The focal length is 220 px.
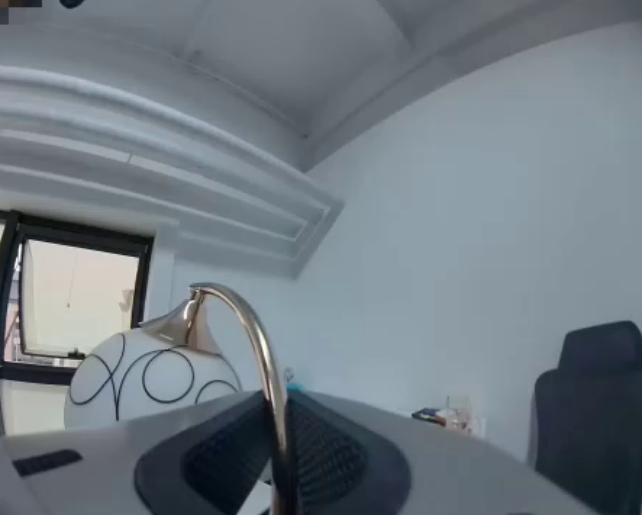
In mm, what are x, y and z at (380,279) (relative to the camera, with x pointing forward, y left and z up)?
(1229, -333, -117)

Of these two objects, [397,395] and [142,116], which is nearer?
[142,116]

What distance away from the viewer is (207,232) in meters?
1.291

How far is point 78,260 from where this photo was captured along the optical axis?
770 millimetres

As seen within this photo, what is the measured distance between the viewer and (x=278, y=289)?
63.68 inches

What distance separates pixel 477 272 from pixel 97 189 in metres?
1.900

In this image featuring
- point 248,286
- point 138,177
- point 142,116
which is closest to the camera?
point 142,116

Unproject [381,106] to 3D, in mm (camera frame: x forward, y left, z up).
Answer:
(1483, -475, 1097)

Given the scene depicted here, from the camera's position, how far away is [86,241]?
2.592ft

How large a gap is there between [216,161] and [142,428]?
4.253ft

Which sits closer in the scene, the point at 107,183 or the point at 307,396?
the point at 307,396

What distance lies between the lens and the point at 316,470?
0.066 metres

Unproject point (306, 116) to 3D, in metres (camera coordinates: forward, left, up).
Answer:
(2.085, 0.100, 1.436)

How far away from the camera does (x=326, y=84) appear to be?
71.61 inches

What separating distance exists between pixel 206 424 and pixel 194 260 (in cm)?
132.0

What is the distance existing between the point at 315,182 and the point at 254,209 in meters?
0.458

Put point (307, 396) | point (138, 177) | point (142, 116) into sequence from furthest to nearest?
point (138, 177) → point (142, 116) → point (307, 396)

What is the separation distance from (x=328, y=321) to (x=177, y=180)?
1.265 metres

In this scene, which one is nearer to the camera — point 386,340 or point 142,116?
point 142,116

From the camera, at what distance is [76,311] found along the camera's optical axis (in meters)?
0.708

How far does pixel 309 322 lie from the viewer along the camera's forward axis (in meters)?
1.497

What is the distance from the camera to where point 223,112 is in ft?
4.900

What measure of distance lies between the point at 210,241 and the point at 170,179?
45.8cm
